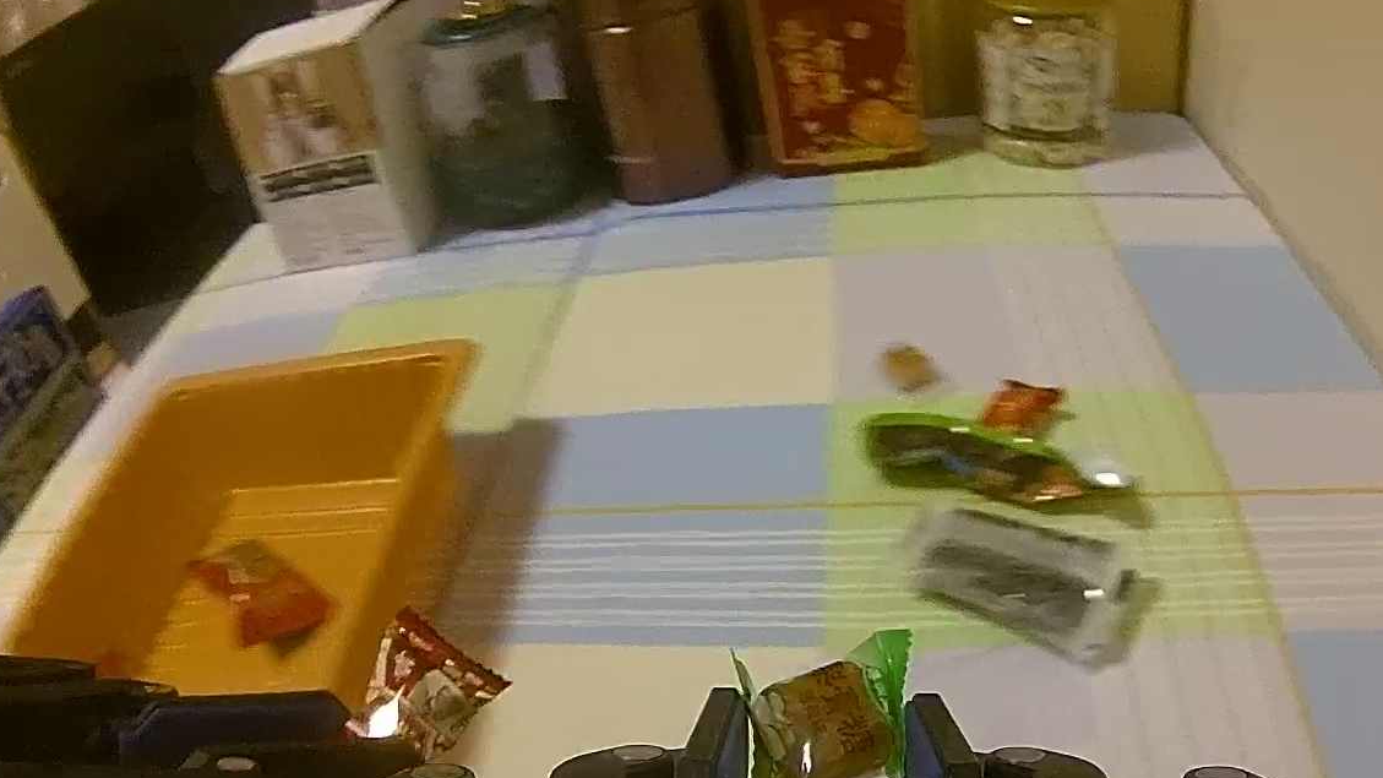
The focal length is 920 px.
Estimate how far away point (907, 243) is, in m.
0.556
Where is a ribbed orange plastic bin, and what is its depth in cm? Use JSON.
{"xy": [326, 457], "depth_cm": 44.0}
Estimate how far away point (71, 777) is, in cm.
10.3
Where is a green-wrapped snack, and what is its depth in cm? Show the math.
Position in the image: (919, 446)
Opposite edges: (865, 437), (1132, 487)
Span in pixels = √((1132 - 865)² + (487 - 437)²) = 272 px
Actual span ≈ 11.1 cm
Depth = focal length × actual span / span in pixels = 920 × 11.1 / 272 = 37.5 cm
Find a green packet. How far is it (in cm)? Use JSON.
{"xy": [823, 728], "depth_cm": 13.9}
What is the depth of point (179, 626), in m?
0.379
